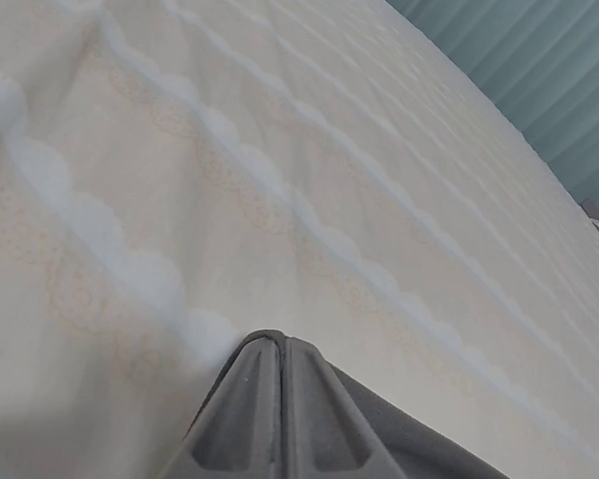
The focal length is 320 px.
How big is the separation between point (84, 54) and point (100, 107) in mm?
38

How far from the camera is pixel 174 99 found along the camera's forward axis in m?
0.138

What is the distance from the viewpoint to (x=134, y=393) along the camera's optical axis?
0.081 m

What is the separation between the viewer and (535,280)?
308 mm

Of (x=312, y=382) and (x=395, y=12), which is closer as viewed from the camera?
(x=312, y=382)

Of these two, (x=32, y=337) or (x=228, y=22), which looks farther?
(x=228, y=22)

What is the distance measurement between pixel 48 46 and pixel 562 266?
2.015ft

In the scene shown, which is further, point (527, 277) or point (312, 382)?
point (527, 277)

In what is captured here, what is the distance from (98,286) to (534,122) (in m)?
1.659

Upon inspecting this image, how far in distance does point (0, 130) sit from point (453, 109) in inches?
22.10

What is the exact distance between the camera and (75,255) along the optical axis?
86 mm

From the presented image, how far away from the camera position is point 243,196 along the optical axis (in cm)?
13.7

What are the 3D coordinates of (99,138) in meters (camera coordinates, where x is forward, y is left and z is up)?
(0.106, 0.078, 0.037)

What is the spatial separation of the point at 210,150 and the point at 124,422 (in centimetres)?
11.0

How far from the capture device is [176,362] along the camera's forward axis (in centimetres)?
9.2

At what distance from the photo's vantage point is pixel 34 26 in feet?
0.341

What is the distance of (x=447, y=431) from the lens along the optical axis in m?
0.140

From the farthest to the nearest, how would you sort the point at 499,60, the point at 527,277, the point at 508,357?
the point at 499,60 > the point at 527,277 > the point at 508,357

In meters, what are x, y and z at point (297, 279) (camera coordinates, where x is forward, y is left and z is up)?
(0.134, 0.001, -0.017)

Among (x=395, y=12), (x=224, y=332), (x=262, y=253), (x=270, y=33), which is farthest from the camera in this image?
(x=395, y=12)

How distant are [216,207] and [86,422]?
0.087 meters

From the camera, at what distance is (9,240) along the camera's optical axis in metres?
0.075

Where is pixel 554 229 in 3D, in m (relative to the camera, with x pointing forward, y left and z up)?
(0.505, -0.466, 0.001)
